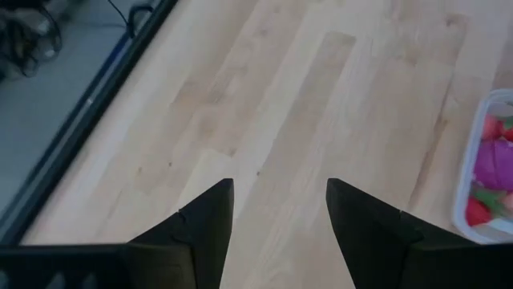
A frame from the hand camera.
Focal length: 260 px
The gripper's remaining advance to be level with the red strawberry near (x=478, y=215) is 152 mm.
